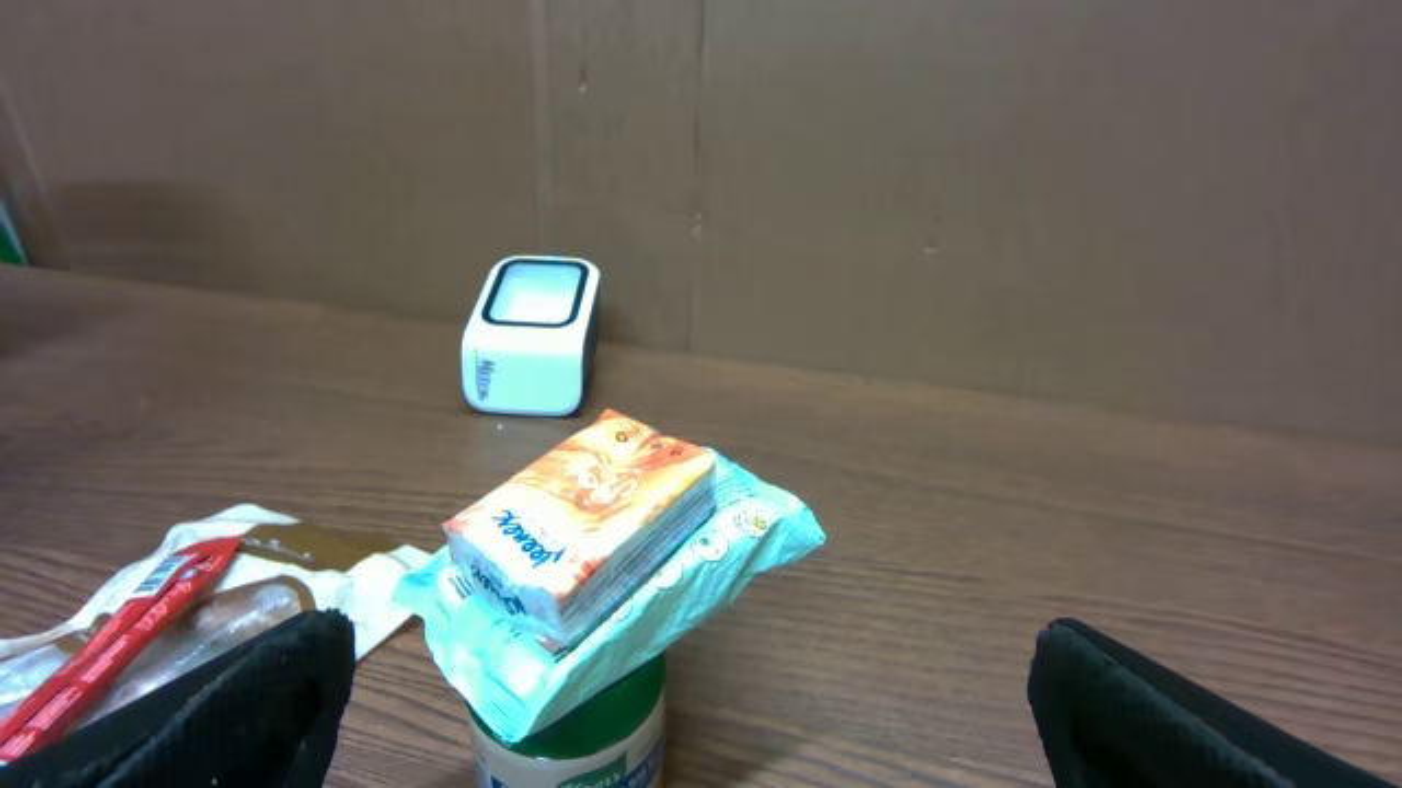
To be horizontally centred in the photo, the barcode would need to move right.
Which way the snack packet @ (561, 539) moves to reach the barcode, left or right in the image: left.
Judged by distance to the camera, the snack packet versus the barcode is closer.
